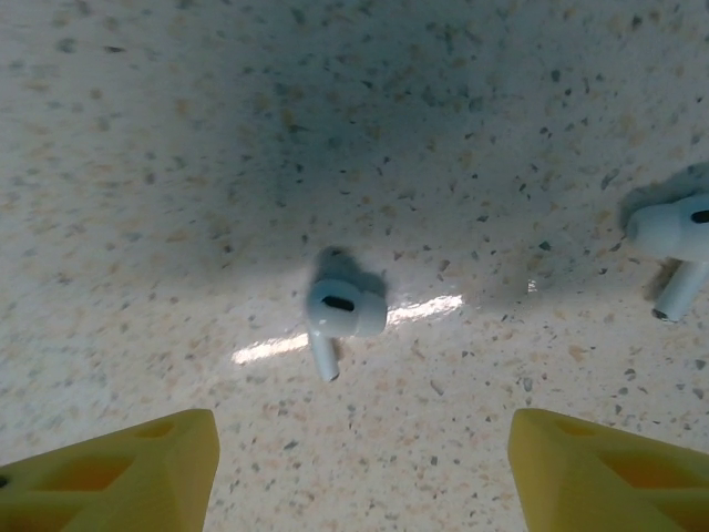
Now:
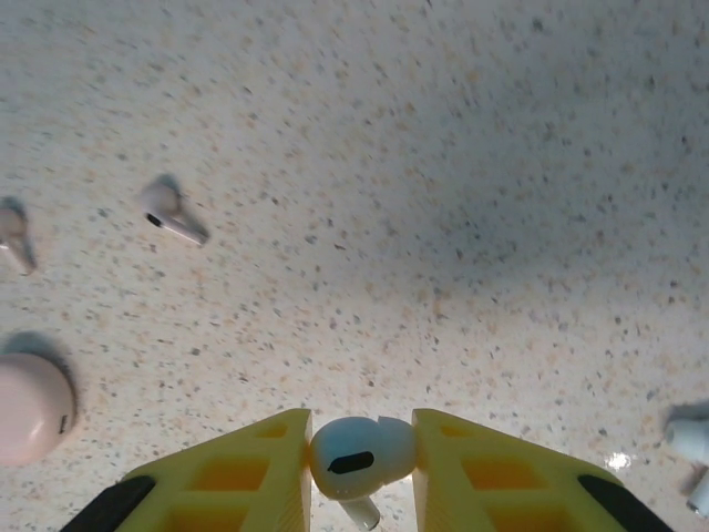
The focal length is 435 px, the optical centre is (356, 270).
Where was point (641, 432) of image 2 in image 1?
[595, 235]
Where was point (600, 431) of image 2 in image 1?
[542, 245]
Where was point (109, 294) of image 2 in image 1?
out of view
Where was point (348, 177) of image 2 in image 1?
out of view
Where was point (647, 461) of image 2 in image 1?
[603, 270]
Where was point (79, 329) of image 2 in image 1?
out of view
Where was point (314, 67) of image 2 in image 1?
out of view
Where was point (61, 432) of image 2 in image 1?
out of view
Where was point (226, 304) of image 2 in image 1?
out of view
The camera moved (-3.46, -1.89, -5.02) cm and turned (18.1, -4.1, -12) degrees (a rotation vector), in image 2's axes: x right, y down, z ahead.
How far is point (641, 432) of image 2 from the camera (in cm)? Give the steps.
In image 1: (595, 235)
Lens distortion: small
Without the rotation = (595, 235) rotated by (-18.1, 4.1, 12) degrees = (636, 435)
Disparity in x = 636 − 641 = -5 px, too small to triangulate
Depth ≈ 14.9 cm
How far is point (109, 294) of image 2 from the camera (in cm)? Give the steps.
In image 1: out of view, so can't triangulate
Depth ≈ 19.3 cm
